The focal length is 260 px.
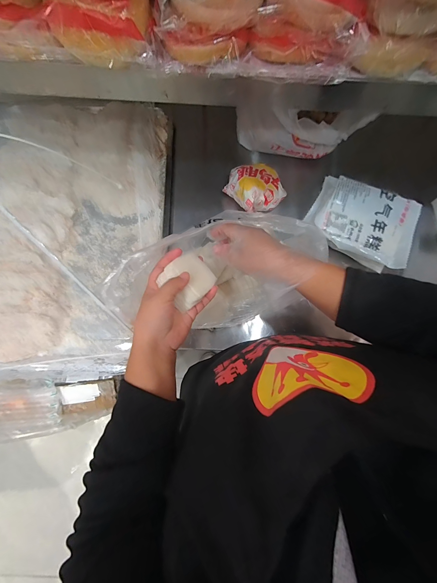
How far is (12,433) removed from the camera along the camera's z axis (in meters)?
0.58

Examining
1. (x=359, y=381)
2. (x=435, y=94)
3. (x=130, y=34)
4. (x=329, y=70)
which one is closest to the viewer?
(x=359, y=381)

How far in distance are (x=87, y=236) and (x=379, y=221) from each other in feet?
1.90

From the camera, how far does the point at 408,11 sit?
232 mm

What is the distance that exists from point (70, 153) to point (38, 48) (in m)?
0.33

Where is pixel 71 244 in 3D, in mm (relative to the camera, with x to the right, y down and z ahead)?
(-303, -96, 530)

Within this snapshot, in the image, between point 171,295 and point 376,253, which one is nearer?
point 171,295

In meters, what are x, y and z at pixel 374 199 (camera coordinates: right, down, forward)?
(0.296, -0.175, 0.487)

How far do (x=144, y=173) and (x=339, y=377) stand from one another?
50.6 cm

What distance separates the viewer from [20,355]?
0.47 meters

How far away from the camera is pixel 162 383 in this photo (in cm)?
30.0

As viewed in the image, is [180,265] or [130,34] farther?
[180,265]

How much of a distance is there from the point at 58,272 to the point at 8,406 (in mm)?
342

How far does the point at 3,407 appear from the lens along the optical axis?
573 millimetres

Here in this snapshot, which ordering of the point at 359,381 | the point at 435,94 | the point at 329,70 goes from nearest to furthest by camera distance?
the point at 359,381 < the point at 329,70 < the point at 435,94

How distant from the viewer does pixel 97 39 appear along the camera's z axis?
0.780ft

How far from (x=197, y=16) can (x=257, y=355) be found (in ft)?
1.17

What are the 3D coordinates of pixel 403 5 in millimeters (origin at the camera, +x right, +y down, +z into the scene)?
(165, -255, 229)

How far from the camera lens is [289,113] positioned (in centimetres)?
48.9

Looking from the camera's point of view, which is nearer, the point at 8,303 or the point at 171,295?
the point at 171,295

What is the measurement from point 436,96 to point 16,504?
1.92m

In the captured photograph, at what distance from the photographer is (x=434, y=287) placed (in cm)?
28.8

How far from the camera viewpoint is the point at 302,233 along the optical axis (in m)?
0.36
